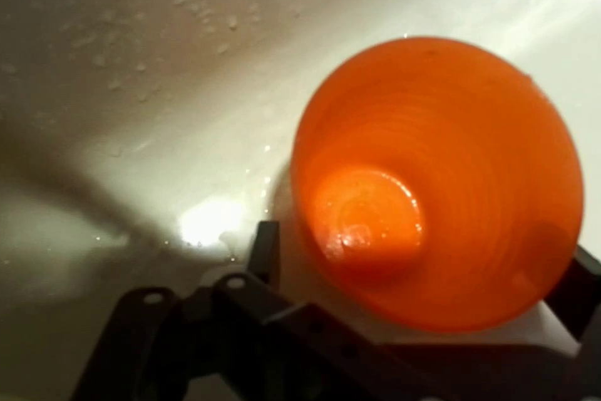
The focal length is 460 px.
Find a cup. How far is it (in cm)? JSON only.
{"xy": [449, 150], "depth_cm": 16.3}
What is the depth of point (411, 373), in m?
0.077
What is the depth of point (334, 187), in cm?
18.8
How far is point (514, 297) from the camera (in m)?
0.122
